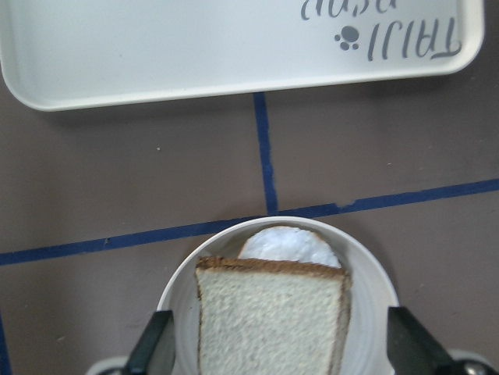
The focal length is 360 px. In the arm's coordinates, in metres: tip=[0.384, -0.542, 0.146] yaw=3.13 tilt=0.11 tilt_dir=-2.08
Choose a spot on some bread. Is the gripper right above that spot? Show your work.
Bread: pixel (276, 316)
Spot straight below the gripper: (260, 266)
Offset right in the picture ≈ 0.011 m
Offset up in the picture ≈ -0.039 m
Picture right, in the arm's axes = (cos(yaw), sin(yaw)) = (cos(3.13), sin(3.13)) = (-1.000, 0.012)
Picture up, in the arm's axes = (-sin(yaw), cos(yaw)) = (-0.012, -1.000)
Move = offset right · picture right + offset up · picture up = 0.011 · (-1.000, 0.012) + (-0.039) · (-0.012, -1.000) = (-0.011, 0.039) m
New position = tip + move = (0.384, -0.542) + (-0.011, 0.039) = (0.373, -0.503) m
Distance to move = √((-0.011)² + 0.039²) = 0.041 m
Lined up (within 0.02 m)? 0.041 ≥ 0.02, so no
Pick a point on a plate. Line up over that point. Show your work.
Plate: pixel (373, 292)
Spot straight below the gripper: (260, 266)
Offset right in the picture ≈ 0.094 m
Offset up in the picture ≈ -0.033 m
Picture right, in the arm's axes = (cos(yaw), sin(yaw)) = (cos(3.13), sin(3.13)) = (-1.000, 0.012)
Picture up, in the arm's axes = (-sin(yaw), cos(yaw)) = (-0.012, -1.000)
Move = offset right · picture right + offset up · picture up = 0.094 · (-1.000, 0.012) + (-0.033) · (-0.012, -1.000) = (-0.094, 0.034) m
New position = tip + move = (0.384, -0.542) + (-0.094, 0.034) = (0.290, -0.508) m
Distance to move = √((-0.094)² + 0.034²) = 0.100 m
Lined up before the move (within 0.02 m)? 0.100 ≥ 0.02, so no
